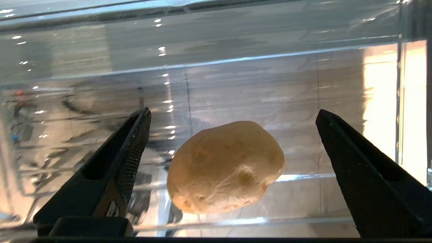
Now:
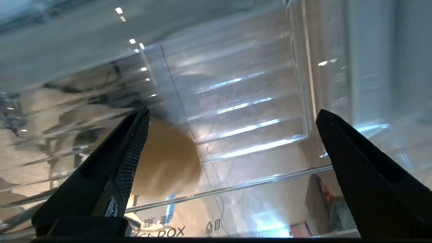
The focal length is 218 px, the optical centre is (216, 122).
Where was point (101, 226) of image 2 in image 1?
on the gripper
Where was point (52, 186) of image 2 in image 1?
hidden
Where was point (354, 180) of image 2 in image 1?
on the gripper
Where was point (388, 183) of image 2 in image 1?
on the gripper
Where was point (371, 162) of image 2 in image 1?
on the gripper
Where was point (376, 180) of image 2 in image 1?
on the gripper
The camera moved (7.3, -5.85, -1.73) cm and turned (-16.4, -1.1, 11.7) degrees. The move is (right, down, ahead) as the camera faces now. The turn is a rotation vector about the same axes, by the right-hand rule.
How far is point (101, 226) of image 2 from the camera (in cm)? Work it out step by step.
In image 1: it moves with the camera, so can't triangulate
Estimated depth ≈ 5.5 cm
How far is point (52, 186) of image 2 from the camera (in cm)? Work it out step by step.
In image 1: hidden, so can't triangulate
Estimated depth ≈ 26.6 cm
